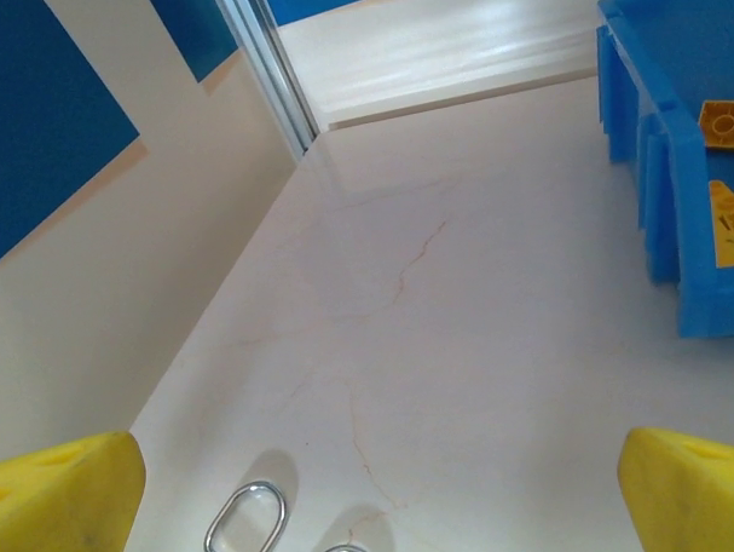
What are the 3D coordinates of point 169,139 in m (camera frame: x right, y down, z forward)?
(-0.191, -0.132, 0.460)

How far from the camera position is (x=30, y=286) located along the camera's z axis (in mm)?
335

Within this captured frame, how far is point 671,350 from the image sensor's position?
0.815ft

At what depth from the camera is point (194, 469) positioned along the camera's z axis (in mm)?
302

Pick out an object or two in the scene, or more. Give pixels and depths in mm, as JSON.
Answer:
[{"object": "tray", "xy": [674, 170], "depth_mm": 202}]

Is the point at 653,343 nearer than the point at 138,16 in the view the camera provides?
Yes

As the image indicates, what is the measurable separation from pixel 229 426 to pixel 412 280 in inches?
6.51

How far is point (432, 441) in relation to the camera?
0.26 m

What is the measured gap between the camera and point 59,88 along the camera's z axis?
1.186 ft

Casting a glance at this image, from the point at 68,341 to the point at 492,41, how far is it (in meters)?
0.51

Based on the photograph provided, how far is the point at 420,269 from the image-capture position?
36.5 cm

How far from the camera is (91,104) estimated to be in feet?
1.26

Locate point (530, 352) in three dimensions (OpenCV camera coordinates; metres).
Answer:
(0.096, 0.045, 0.278)

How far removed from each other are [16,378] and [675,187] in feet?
1.33

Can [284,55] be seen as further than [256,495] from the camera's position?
Yes

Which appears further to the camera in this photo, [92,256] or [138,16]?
[138,16]

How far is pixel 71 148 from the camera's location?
0.37 m

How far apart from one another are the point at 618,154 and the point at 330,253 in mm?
248
